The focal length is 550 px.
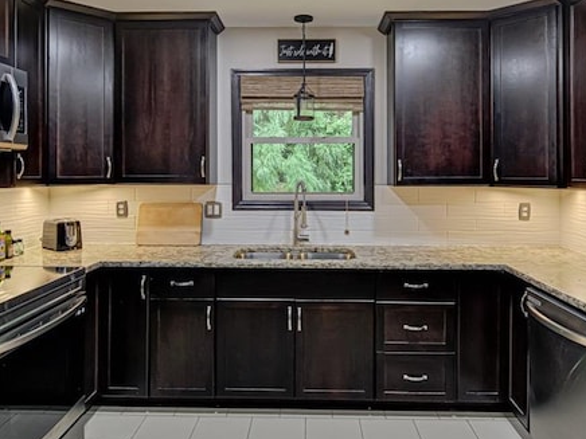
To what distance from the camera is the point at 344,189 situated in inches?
147

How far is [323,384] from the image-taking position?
309cm

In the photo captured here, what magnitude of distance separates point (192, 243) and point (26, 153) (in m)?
1.14

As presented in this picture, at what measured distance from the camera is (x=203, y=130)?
10.9ft

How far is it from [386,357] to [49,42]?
8.46 ft

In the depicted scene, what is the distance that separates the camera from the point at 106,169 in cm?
332

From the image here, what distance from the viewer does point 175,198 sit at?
3.69 meters

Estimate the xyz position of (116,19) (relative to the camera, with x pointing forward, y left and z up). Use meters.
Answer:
(3.29, 1.07, 1.21)

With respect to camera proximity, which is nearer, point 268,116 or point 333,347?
point 333,347

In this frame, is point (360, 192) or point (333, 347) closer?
point (333, 347)

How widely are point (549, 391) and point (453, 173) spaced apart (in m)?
1.37

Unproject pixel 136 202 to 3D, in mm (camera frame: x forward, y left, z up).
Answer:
(3702, 1047, 119)

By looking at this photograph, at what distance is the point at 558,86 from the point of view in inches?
117

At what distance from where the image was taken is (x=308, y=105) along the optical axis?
369 centimetres

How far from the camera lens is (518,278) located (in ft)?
9.30

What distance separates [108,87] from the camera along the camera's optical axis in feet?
10.8

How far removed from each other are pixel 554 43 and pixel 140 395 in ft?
9.85

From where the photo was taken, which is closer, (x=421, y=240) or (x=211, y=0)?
(x=211, y=0)

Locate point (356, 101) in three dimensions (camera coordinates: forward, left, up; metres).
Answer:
(3.64, -0.43, 0.79)

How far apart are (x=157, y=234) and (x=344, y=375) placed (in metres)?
1.50

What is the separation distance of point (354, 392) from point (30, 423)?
1.62 meters
